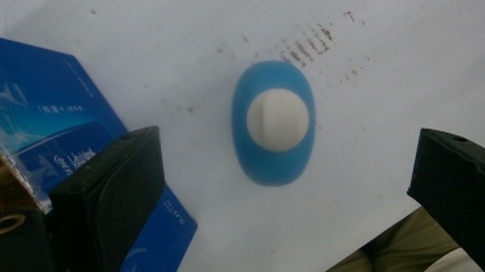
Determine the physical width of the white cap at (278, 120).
To grasp the white cap at (278, 120), the gripper must open about 3.2 cm.

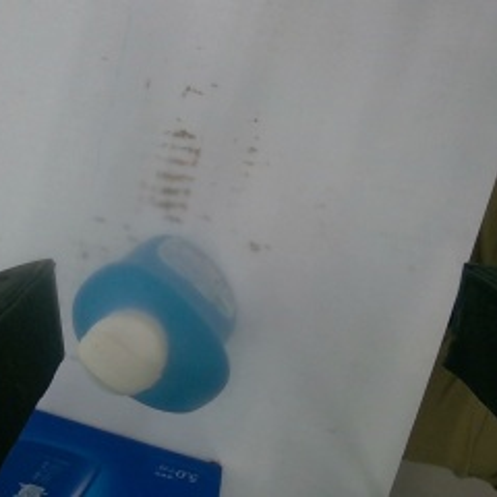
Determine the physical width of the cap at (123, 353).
To grasp the cap at (123, 353), the gripper must open about 3.0 cm.

